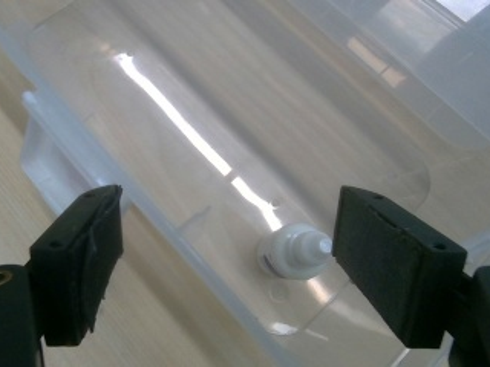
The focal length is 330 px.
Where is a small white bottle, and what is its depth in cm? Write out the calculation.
Location: (293, 251)
Edges: (294, 224), (294, 279)
Size in pixels = 279 - 224 = 55 px
Real size ≈ 2.9 cm
Distance = focal length * real size / size in pixels = 330 * 2.9 / 55 = 17.4 cm
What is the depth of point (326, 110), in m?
0.26
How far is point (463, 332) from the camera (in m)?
0.07
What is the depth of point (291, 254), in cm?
17.5
